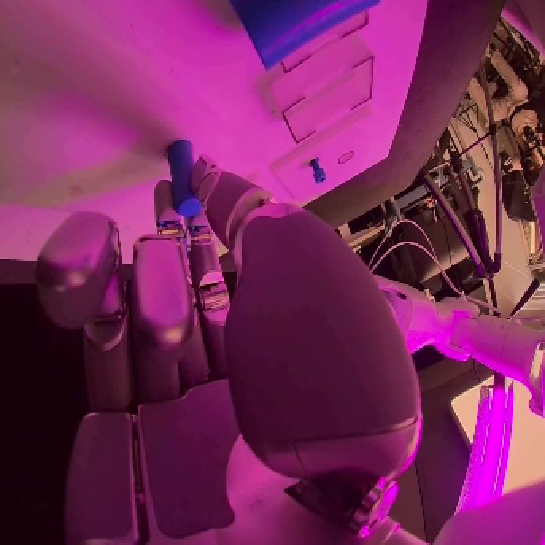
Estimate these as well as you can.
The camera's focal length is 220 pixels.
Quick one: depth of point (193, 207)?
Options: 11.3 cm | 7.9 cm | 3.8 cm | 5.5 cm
11.3 cm
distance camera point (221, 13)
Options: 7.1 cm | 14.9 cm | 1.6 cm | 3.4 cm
7.1 cm
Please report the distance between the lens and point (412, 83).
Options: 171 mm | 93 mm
171 mm
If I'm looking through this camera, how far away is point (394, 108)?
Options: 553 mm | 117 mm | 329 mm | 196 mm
196 mm
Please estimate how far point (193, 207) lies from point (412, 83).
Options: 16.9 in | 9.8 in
9.8 in
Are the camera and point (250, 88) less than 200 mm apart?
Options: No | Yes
Yes
